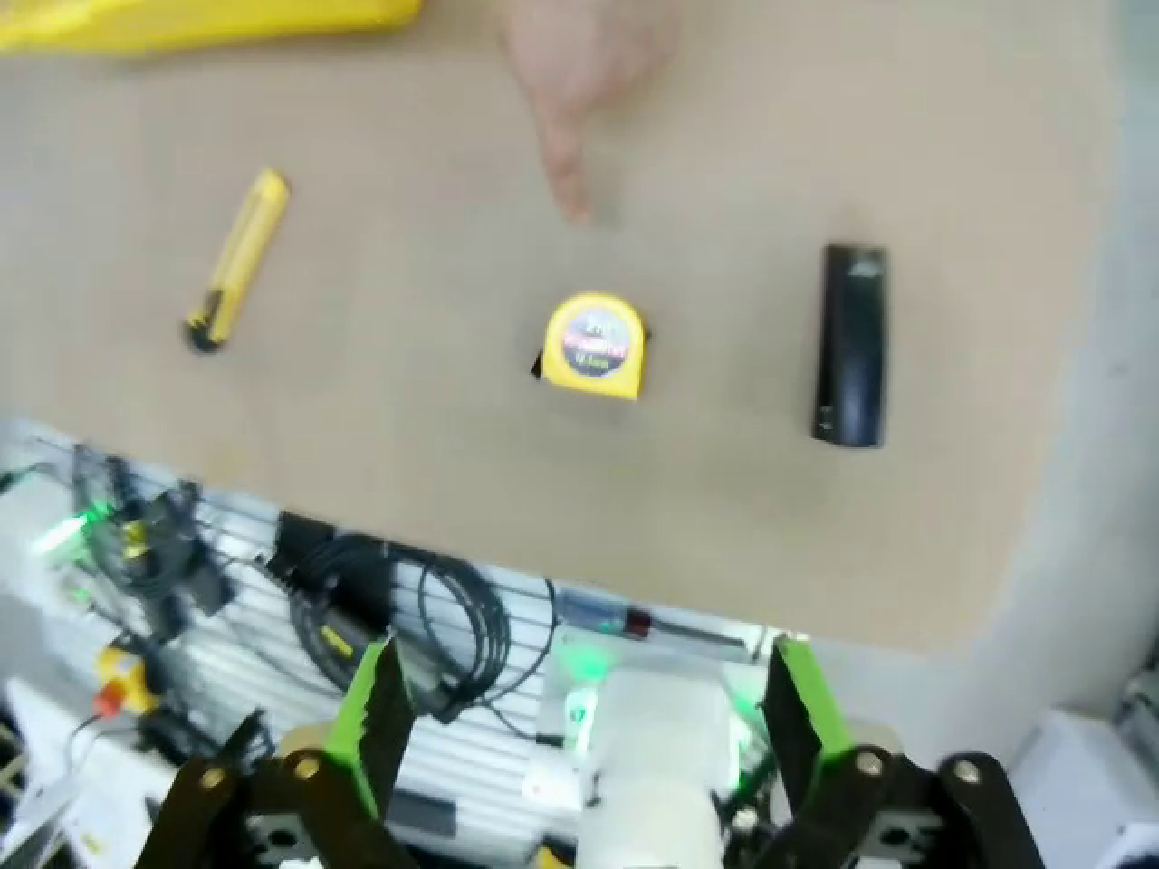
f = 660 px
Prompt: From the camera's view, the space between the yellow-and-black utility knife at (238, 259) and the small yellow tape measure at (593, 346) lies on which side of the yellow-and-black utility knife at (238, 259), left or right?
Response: right

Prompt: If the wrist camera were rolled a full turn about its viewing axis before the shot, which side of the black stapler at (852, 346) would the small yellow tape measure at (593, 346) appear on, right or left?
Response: left

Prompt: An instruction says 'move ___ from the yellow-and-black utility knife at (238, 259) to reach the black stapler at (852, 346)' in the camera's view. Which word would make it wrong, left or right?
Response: left

